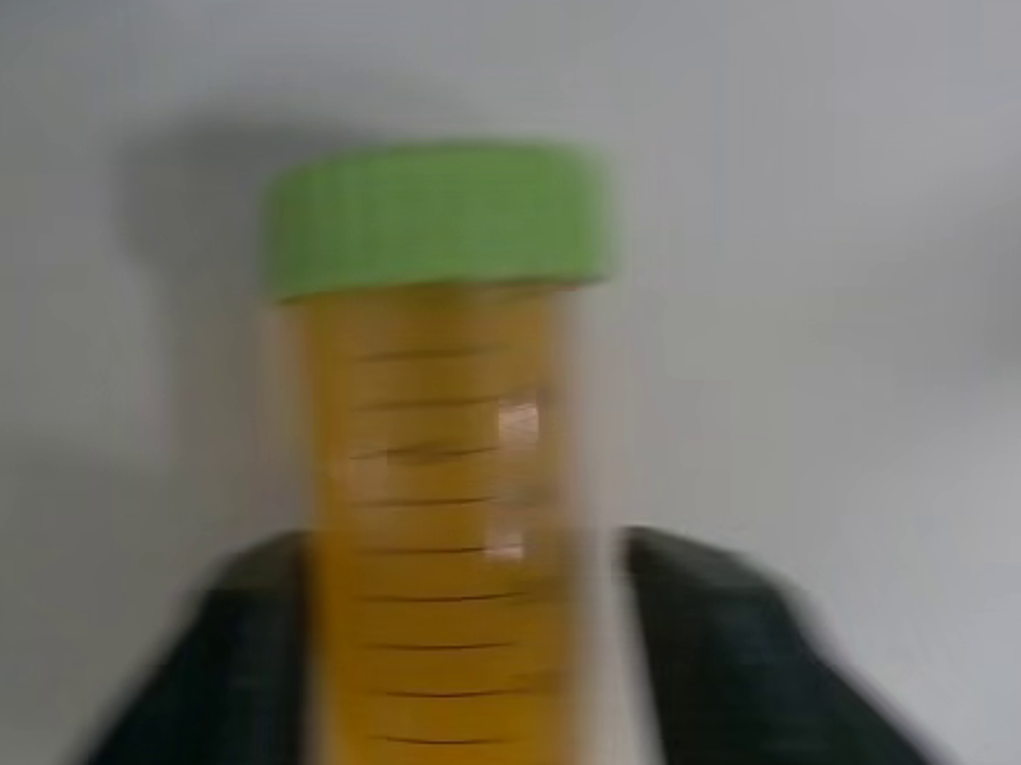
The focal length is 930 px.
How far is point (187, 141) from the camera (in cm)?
10.2
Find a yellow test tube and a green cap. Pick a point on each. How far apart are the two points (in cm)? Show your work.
Yellow test tube: at (446, 691), depth ≈ 9.4 cm
Green cap: at (437, 218), depth ≈ 8.4 cm
Offset across the image ≈ 4.5 cm
Depth offset = 9.4 - 8.4 = 1.0 cm
Distance = √(offset across the image² + depth offset²) = √(4.5² + 1.0²) = 4.6 cm
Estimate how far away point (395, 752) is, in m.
0.097
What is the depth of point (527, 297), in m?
0.088
